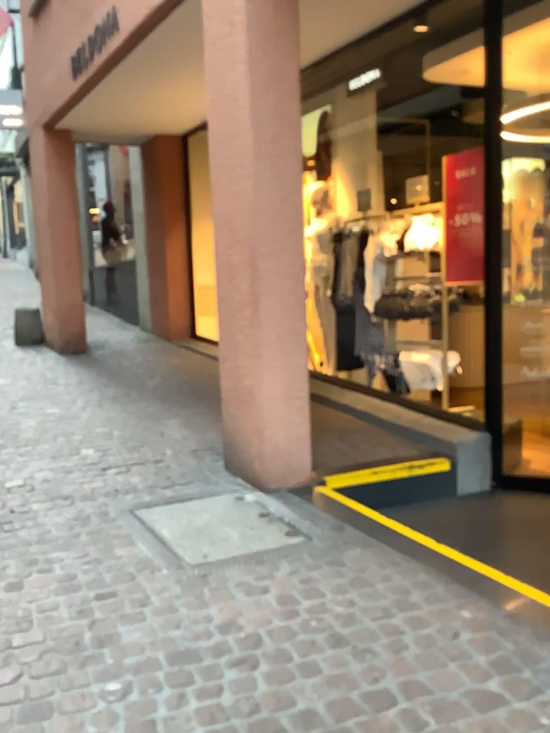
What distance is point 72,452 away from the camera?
457 centimetres

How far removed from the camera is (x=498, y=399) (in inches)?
177

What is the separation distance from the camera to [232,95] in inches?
153

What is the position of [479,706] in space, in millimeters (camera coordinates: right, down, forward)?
(535, 892, 2087)

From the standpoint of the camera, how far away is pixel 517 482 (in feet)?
15.1

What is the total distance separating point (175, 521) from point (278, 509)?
1.60 ft

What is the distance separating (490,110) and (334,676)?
3.31 m

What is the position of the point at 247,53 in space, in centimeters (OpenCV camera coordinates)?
(-13, -146, 375)

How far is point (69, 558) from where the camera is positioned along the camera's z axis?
10.3 feet

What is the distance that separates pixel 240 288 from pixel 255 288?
74mm

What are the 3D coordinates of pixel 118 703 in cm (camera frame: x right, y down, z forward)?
(-43, 92, 214)

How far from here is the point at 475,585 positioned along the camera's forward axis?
281 centimetres

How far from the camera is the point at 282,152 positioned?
3.80 metres

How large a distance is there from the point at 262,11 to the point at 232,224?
38.7 inches

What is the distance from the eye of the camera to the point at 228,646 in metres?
2.44

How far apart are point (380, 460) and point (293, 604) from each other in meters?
1.95

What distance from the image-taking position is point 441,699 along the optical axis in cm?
212

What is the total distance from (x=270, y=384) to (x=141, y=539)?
1.01m
